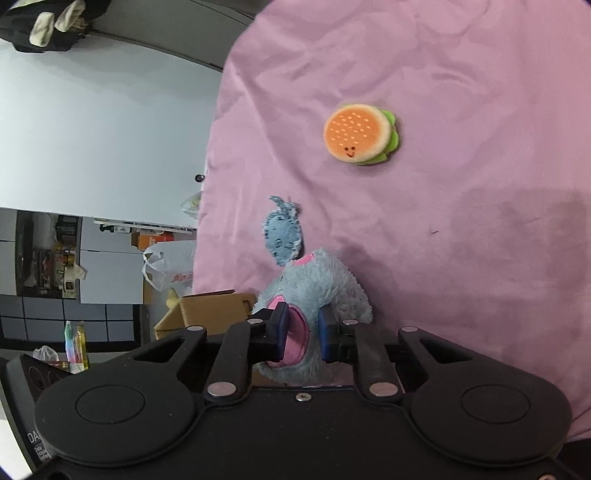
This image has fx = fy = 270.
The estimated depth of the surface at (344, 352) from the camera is 9.6 centimeters.
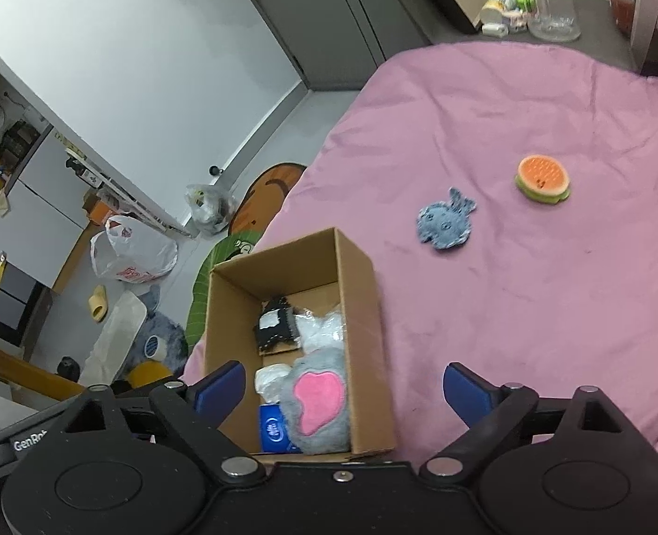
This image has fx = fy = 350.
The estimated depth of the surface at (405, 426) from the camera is 29.7 centimeters.
